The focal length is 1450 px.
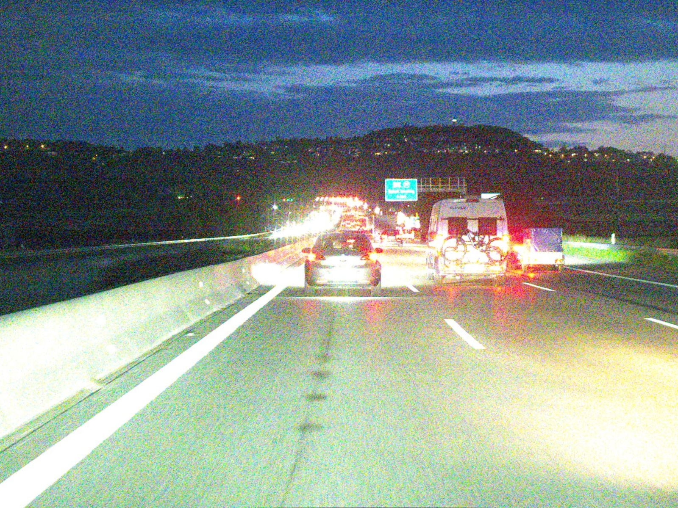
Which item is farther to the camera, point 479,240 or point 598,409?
point 479,240

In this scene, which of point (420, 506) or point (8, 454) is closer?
point (420, 506)

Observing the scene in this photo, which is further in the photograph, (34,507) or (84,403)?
(84,403)

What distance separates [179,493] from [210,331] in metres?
13.0

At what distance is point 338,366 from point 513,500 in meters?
8.07

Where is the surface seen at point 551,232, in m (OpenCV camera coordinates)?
(7.55, -0.77, 51.58)

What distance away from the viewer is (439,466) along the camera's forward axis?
947 centimetres

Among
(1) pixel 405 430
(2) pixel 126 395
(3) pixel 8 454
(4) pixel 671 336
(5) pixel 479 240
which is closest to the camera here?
(3) pixel 8 454

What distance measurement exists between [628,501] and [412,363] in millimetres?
8374

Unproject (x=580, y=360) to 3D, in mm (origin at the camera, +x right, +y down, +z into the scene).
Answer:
(2850, 1255, 17065)

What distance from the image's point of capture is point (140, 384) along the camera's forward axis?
14.2m

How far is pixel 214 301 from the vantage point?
25257 millimetres

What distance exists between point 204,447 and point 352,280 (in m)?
21.7

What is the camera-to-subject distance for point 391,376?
15.2m

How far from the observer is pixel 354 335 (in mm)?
20831

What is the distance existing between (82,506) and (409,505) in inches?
71.0

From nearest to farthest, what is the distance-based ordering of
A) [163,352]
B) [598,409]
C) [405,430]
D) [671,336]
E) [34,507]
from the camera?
1. [34,507]
2. [405,430]
3. [598,409]
4. [163,352]
5. [671,336]

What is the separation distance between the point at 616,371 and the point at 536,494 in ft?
24.7

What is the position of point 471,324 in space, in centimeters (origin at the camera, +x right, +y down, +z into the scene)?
(216, 114, 2356)

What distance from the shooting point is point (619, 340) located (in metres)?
20.1

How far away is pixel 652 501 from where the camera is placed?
8.22m

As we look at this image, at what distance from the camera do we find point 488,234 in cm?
3934

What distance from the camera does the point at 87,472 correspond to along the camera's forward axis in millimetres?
9147
